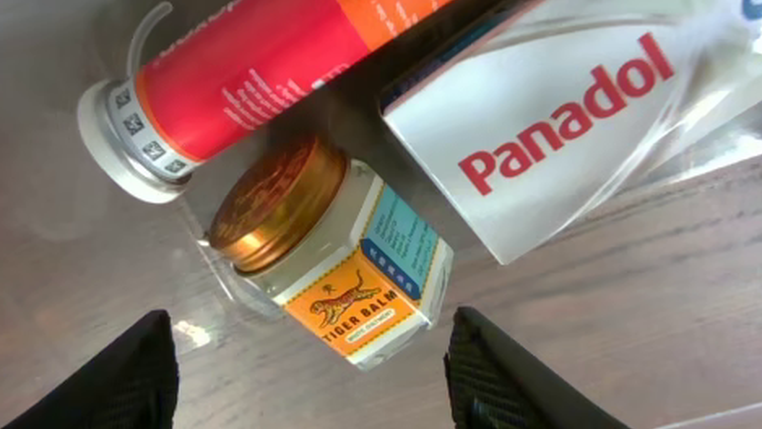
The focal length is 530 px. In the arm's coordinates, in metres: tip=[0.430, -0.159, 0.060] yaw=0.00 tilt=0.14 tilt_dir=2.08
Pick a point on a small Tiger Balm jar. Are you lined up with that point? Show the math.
Small Tiger Balm jar: at (340, 255)
Going straight down, the gripper lands at: (319, 268)
Offset right in the picture ≈ 0.004 m
Offset up in the picture ≈ 0.003 m
Picture right, in the arm's axes = (cos(yaw), sin(yaw)) = (cos(0.00), sin(0.00)) = (1.000, 0.000)
Picture up, in the arm's axes = (-sin(yaw), cos(yaw)) = (0.000, 1.000)
Move = offset right × picture right + offset up × picture up = 0.004 × (1.000, 0.000) + 0.003 × (0.000, 1.000) = (0.004, 0.003) m
Target = tip + move = (0.430, -0.159) + (0.004, 0.003) = (0.434, -0.156) m
Distance to move = √(0.004² + 0.003²) = 0.005 m
Lined up (within 0.02 m)? 0.005 < 0.02, so yes
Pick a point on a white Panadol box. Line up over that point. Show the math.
White Panadol box: at (575, 119)
Going straight down, the gripper lands at: (319, 268)
Offset right in the picture ≈ 0.055 m
Offset up in the picture ≈ 0.032 m
Picture right, in the arm's axes = (cos(yaw), sin(yaw)) = (cos(0.00), sin(0.00)) = (1.000, 0.000)
Picture up, in the arm's axes = (-sin(yaw), cos(yaw)) = (0.000, 1.000)
Move = offset right × picture right + offset up × picture up = 0.055 × (1.000, 0.000) + 0.032 × (0.000, 1.000) = (0.055, 0.032) m
Target = tip + move = (0.430, -0.159) + (0.055, 0.032) = (0.485, -0.127) m
Distance to move = √(0.055² + 0.032²) = 0.064 m
Lined up already (within 0.02 m)? 0.064 ≥ 0.02, so no
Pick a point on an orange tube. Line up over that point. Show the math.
Orange tube: at (397, 0)
Going straight down, the gripper lands at: (319, 268)
Offset right in the picture ≈ 0.015 m
Offset up in the picture ≈ 0.056 m
Picture right, in the arm's axes = (cos(yaw), sin(yaw)) = (cos(0.00), sin(0.00)) = (1.000, 0.000)
Picture up, in the arm's axes = (-sin(yaw), cos(yaw)) = (0.000, 1.000)
Move = offset right × picture right + offset up × picture up = 0.015 × (1.000, 0.000) + 0.056 × (0.000, 1.000) = (0.015, 0.056) m
Target = tip + move = (0.430, -0.159) + (0.015, 0.056) = (0.445, -0.103) m
Distance to move = √(0.015² + 0.056²) = 0.058 m
Lined up already (within 0.02 m)? 0.058 ≥ 0.02, so no
